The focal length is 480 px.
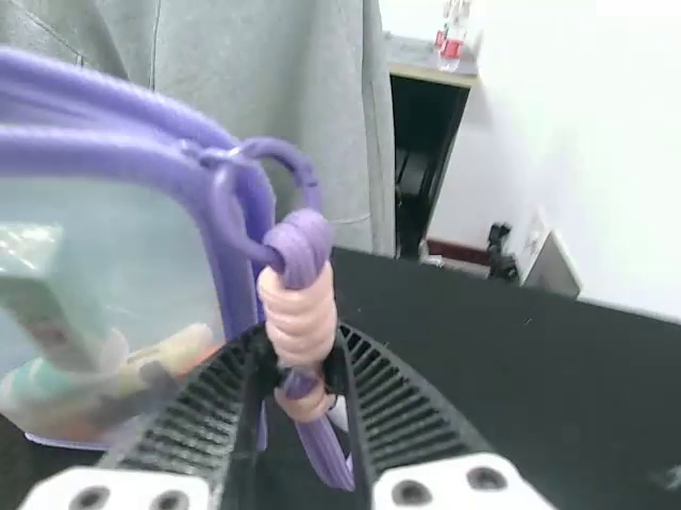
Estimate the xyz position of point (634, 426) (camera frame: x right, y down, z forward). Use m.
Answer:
(0.176, 0.104, 0.283)

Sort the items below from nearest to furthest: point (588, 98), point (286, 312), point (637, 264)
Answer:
point (286, 312)
point (637, 264)
point (588, 98)

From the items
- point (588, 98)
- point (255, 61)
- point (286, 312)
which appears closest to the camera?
point (286, 312)

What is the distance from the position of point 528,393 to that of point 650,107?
99.4 centimetres

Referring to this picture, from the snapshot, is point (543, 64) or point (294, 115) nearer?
point (294, 115)

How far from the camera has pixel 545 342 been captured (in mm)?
330

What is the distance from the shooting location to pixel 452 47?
1605 millimetres

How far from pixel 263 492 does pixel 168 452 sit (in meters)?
0.171

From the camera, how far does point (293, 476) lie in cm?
24.1

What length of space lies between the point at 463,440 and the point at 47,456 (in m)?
0.233

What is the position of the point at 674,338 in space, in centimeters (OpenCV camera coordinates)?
(24.2, 6.4, 34.4)

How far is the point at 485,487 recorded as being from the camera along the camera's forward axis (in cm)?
7.8

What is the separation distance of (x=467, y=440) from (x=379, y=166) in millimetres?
578

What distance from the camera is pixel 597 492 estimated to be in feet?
0.815

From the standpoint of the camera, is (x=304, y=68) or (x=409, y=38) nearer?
(x=304, y=68)

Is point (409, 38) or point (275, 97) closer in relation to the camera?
point (275, 97)

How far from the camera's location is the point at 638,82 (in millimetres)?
1087

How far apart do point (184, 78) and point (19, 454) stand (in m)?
0.407

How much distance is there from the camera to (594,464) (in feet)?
0.856

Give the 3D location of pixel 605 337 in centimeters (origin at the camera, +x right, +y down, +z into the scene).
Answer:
(19.1, 6.2, 34.0)

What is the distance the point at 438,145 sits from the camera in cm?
164.9

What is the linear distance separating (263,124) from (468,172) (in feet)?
4.427

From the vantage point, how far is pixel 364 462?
8.5cm
